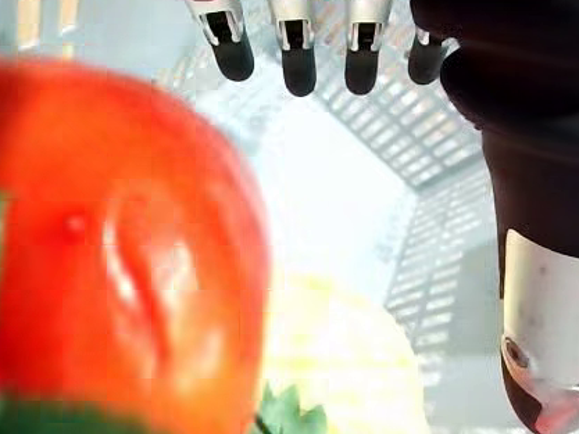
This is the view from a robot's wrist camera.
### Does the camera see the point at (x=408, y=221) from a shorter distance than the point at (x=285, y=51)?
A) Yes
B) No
B)

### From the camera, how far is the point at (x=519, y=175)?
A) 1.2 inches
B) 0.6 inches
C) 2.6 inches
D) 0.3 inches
C)

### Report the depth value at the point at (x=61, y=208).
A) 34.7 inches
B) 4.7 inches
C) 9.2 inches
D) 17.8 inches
B)

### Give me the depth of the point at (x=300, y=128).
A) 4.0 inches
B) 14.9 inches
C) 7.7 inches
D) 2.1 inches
B)

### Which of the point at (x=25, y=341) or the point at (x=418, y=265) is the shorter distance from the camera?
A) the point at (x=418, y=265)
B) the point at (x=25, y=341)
B)

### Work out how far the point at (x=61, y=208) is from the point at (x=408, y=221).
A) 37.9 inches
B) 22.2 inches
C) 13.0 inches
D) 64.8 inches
C)

